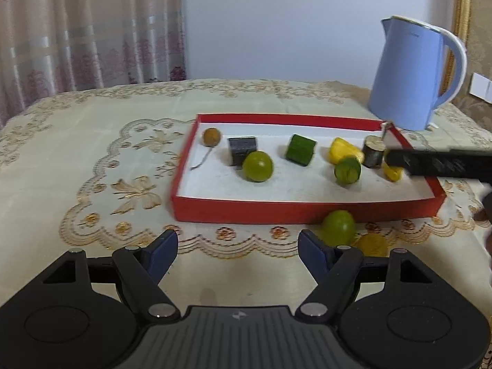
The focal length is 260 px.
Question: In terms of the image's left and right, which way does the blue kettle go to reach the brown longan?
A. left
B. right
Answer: A

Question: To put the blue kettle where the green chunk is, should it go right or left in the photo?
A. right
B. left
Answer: B

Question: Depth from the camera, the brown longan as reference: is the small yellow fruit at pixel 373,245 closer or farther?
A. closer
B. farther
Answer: A

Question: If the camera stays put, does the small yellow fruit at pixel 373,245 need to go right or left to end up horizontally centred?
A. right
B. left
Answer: B

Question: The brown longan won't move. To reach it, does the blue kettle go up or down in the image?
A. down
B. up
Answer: A

